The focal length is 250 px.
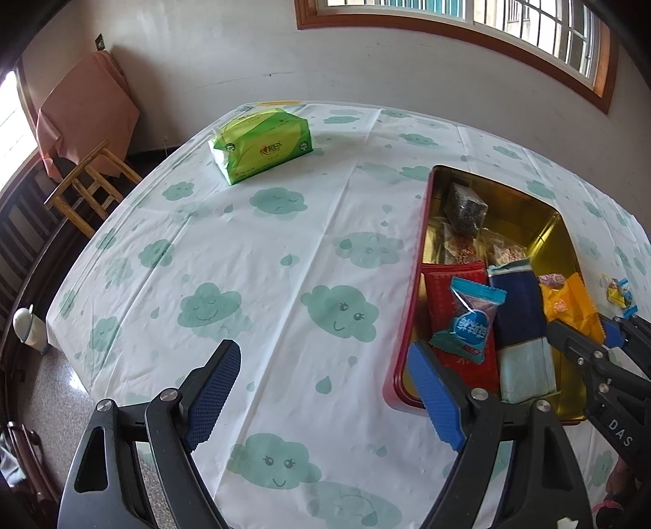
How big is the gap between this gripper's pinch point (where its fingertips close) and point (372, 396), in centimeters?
6.9

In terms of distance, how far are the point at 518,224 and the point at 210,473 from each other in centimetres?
40.2

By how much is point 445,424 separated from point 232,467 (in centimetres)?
15.6

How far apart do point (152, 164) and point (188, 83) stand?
3.066 feet

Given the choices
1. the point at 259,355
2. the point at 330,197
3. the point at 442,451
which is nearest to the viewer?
the point at 442,451

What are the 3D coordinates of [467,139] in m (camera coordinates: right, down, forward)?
(0.274, -0.261, 0.369)

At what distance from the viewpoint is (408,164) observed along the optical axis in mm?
314

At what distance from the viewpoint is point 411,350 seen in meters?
0.108

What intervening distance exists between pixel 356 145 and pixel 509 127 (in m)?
1.016

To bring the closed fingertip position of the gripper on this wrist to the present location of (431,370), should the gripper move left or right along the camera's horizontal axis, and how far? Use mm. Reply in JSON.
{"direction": "right", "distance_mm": 42}

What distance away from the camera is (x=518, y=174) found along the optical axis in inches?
12.09

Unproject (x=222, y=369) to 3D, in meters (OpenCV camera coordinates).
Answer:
(-0.041, 0.038, 0.091)

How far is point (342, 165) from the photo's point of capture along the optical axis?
1.043 feet

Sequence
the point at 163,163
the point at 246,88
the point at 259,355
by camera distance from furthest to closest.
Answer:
the point at 246,88, the point at 163,163, the point at 259,355

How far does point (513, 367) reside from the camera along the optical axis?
13.7 centimetres

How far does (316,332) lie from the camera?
19.3 cm

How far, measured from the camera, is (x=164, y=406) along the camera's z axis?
62 millimetres

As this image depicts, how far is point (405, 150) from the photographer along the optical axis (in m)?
0.337

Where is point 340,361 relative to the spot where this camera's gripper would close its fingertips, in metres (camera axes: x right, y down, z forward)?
(0.013, 0.028, 0.049)

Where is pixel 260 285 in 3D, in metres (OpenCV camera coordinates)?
(-0.057, 0.008, 0.221)

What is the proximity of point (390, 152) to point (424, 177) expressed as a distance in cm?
7.4

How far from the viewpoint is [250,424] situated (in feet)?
0.507

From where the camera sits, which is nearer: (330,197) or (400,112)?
(330,197)

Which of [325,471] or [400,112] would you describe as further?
[400,112]

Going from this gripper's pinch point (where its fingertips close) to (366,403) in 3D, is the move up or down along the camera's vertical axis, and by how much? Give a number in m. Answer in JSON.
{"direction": "down", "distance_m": 0.055}

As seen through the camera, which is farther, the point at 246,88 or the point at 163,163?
the point at 246,88

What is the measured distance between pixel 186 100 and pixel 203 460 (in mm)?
1880
